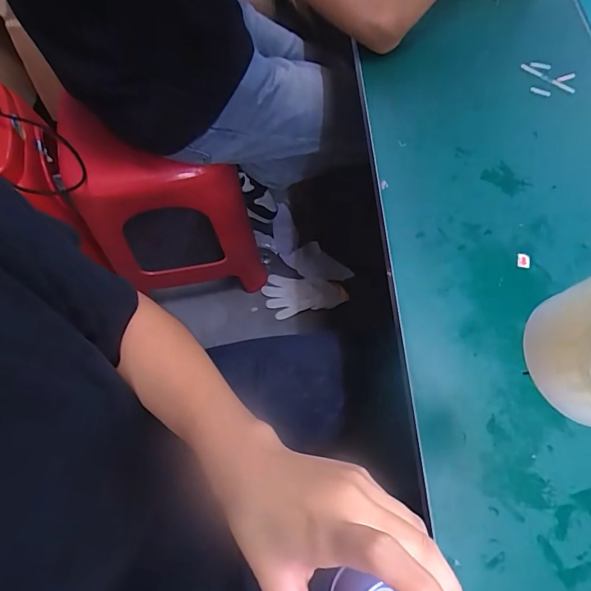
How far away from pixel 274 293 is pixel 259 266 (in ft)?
0.288

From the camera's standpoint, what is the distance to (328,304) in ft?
3.558

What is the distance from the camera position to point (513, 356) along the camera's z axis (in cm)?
32.6

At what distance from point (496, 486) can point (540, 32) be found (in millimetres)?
427

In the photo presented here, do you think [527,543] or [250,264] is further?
[250,264]

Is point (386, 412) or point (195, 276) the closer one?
point (386, 412)

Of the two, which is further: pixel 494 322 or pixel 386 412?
pixel 386 412

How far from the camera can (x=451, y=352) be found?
32.4 centimetres

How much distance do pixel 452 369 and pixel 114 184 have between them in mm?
578

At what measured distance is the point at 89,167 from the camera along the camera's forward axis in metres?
0.668

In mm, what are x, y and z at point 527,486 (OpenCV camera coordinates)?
(158, 130, 293)

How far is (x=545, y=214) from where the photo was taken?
1.190ft

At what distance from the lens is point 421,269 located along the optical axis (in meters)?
0.347

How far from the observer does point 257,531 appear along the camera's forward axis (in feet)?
0.730

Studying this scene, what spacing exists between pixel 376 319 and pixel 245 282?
1.086 ft

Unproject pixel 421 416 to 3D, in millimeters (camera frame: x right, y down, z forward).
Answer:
(91, 88, 309)

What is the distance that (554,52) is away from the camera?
414 millimetres

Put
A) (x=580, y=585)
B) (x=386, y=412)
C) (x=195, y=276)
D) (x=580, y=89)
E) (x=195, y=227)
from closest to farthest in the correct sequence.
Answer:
(x=580, y=585)
(x=580, y=89)
(x=386, y=412)
(x=195, y=227)
(x=195, y=276)

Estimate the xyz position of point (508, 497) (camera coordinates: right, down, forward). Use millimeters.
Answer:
(145, 137, 291)

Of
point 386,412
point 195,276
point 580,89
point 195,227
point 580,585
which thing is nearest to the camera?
point 580,585

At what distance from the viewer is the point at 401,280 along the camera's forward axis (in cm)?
34.2

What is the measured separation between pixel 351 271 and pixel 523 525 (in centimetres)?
86.1

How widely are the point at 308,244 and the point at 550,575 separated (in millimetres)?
939
